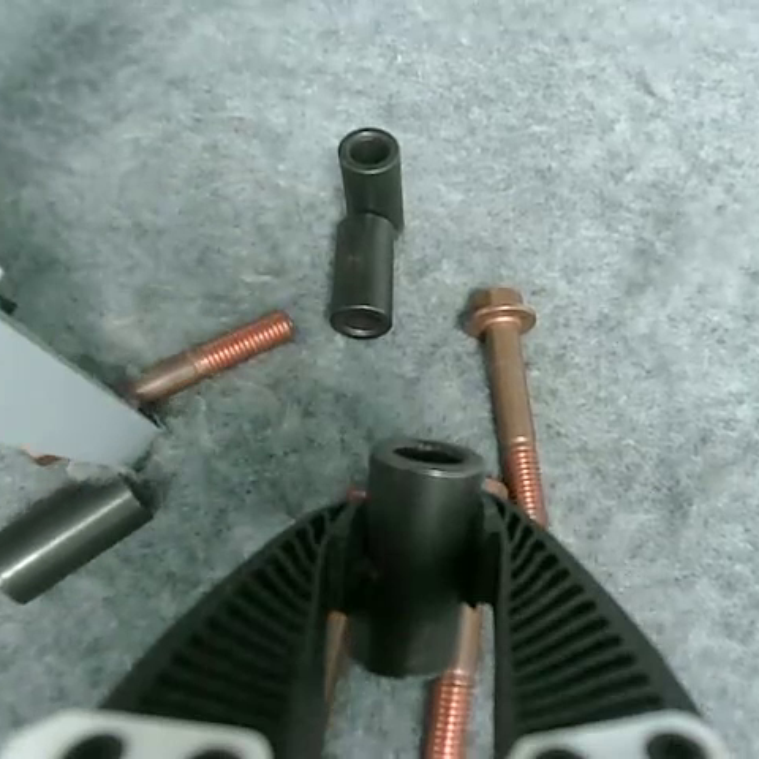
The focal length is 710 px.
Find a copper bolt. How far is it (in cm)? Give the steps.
Position in the image: (500, 315)
Edges: (499, 288), (510, 490)
Size in the image = √((510 − 499)² + (490 − 288)²) = 202 px
Physical size ≈ 5.8 cm
Distance = focal length × physical size / size in the image = 710 × 5.8 / 202 = 20.4 cm
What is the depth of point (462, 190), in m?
0.236
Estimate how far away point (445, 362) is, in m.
0.205
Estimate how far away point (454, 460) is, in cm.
12.9
